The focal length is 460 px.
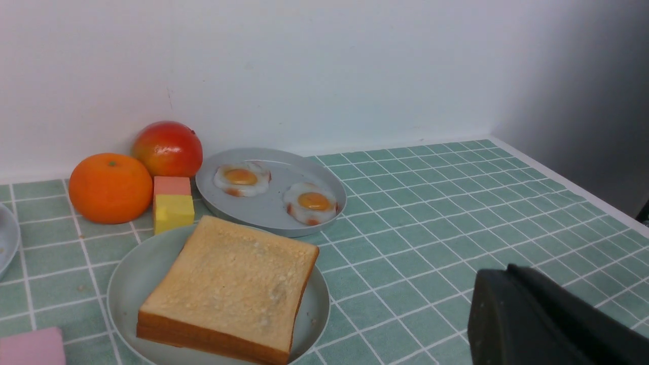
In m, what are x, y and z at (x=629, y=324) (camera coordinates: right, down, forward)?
(0.332, 0.150, 0.504)

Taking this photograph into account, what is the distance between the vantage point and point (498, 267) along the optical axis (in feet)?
1.778

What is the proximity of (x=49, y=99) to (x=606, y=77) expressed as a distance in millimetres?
1146

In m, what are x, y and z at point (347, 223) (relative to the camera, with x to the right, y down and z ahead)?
(0.024, 0.043, 0.551)

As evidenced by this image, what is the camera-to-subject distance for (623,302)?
1.761 ft

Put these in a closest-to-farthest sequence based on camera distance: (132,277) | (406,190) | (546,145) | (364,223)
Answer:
(132,277), (364,223), (406,190), (546,145)

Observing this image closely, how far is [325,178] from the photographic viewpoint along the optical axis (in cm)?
61.8

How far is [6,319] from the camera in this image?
342 millimetres

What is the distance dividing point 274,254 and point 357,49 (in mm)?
358

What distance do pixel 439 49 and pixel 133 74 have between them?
46.8cm

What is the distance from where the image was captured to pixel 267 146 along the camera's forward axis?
0.655 meters

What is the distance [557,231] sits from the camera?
0.654 meters

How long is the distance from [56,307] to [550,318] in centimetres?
37.8

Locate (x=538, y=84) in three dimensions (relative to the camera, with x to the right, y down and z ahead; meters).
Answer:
(0.436, -0.215, 0.950)

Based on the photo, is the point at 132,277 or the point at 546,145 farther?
the point at 546,145

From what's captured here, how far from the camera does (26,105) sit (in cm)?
46.0

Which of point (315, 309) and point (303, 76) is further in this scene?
point (303, 76)

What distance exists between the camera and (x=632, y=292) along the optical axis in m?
0.559

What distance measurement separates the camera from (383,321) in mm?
428

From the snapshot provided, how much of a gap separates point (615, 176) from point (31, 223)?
5.305 ft

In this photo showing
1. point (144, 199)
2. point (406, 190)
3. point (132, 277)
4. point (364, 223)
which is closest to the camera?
point (132, 277)

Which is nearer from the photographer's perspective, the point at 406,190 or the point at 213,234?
the point at 213,234

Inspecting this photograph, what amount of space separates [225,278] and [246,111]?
0.939 ft
